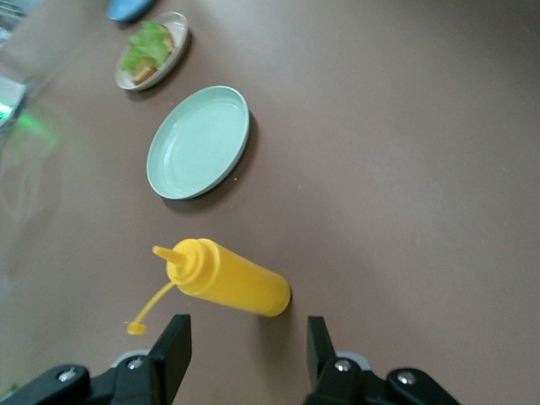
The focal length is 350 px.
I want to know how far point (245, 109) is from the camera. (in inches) About 19.7in
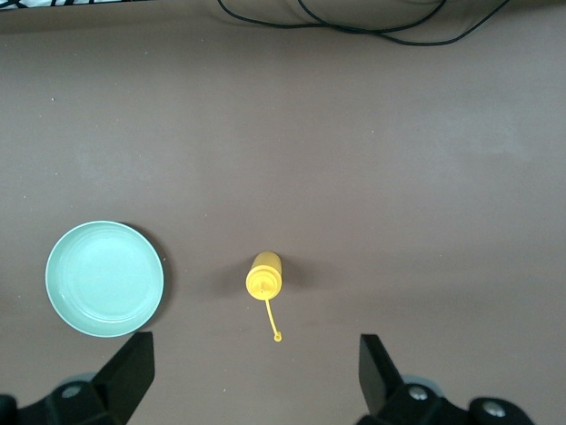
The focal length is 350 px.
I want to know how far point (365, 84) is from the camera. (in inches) About 23.4in
